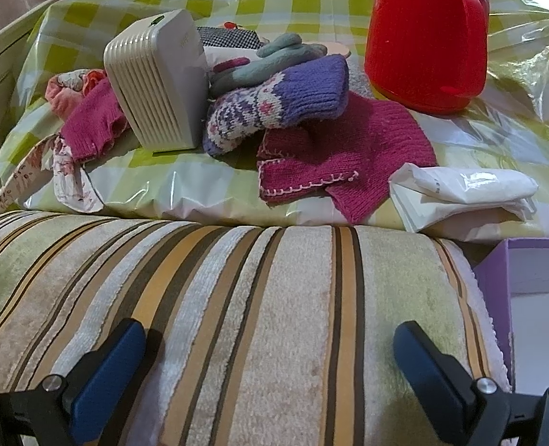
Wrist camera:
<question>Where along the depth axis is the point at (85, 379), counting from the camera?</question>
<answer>~65 mm</answer>
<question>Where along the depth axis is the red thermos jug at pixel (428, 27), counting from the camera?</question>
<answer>~196 mm</answer>
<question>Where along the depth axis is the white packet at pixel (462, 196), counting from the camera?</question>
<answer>~172 mm</answer>
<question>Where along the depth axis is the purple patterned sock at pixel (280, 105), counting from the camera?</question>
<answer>~180 mm</answer>
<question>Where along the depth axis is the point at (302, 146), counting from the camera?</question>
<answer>~213 mm</answer>
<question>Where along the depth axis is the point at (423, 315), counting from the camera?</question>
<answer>~115 mm</answer>
